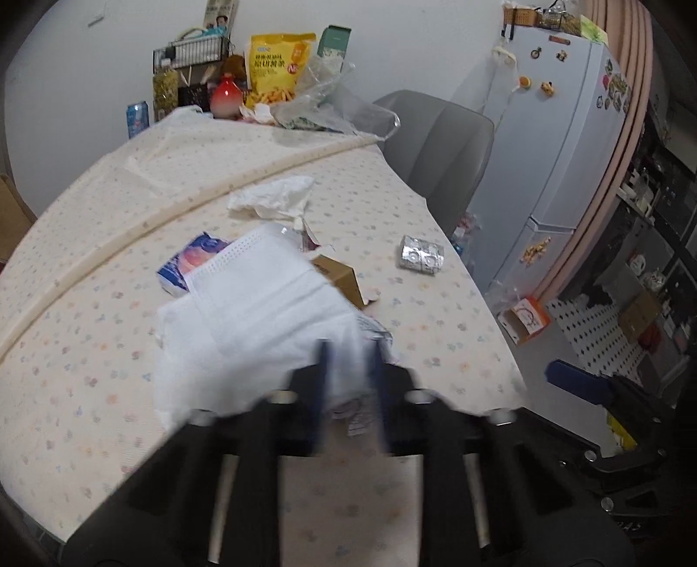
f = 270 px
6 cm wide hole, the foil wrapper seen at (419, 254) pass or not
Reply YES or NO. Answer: YES
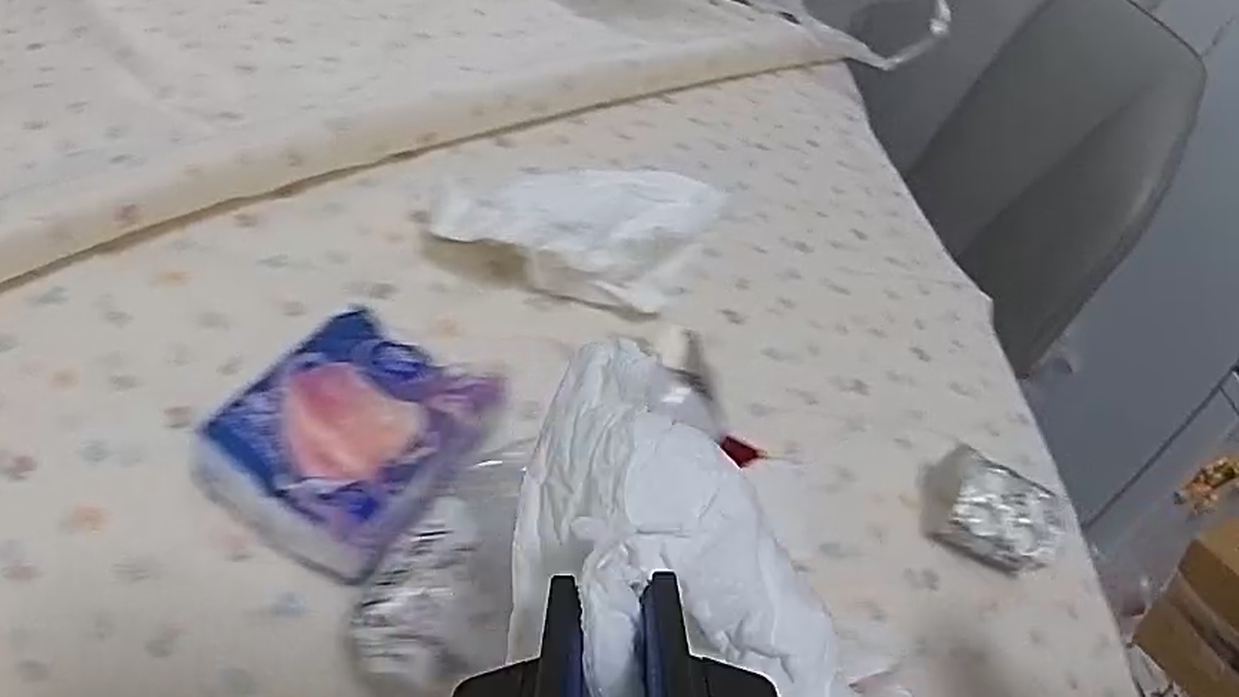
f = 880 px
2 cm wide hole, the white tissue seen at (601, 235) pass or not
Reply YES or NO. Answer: NO
